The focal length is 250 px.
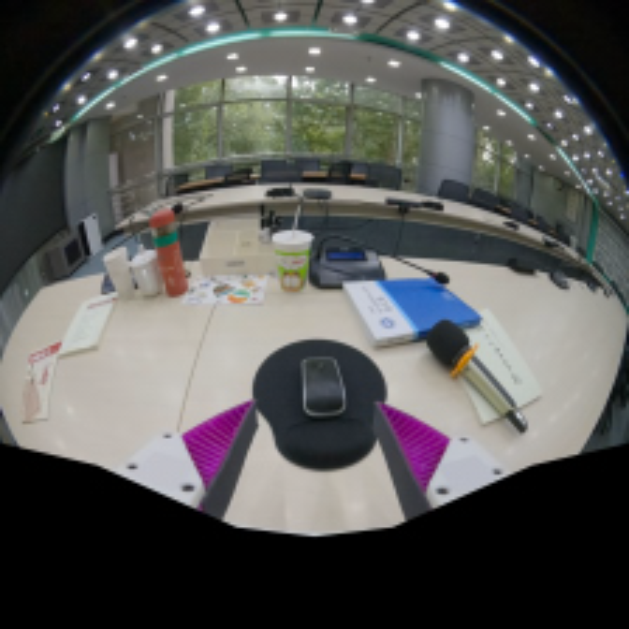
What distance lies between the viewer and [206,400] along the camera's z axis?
1.120 ft

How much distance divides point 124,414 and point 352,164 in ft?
10.285

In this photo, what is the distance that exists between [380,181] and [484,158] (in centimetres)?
490.0

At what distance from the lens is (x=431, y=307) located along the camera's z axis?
20.49 inches

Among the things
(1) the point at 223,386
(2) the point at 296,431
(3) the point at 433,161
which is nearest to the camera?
(2) the point at 296,431

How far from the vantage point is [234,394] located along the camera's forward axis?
355mm

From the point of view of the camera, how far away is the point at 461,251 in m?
2.218

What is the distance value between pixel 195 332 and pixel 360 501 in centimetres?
42.8

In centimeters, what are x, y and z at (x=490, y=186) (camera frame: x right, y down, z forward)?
(507.2, -368.1, 496.4)

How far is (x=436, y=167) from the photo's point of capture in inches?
123.47

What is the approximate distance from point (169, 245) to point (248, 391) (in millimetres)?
395

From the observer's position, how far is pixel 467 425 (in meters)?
0.307

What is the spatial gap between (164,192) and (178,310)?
5.432m

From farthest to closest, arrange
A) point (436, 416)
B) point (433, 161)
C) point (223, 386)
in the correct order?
point (433, 161), point (223, 386), point (436, 416)

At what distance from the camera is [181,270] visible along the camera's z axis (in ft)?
1.807

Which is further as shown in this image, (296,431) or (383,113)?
(383,113)

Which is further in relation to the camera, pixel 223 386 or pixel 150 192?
pixel 150 192

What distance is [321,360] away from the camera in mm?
395

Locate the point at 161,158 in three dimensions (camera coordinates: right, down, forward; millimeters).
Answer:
(-3395, -3433, 3758)

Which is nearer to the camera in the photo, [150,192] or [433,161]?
[433,161]

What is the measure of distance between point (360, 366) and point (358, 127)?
565.9 cm

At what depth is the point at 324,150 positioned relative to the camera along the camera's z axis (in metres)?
4.436

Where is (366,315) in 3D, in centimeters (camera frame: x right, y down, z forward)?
(10.4, 0.4, 49.0)
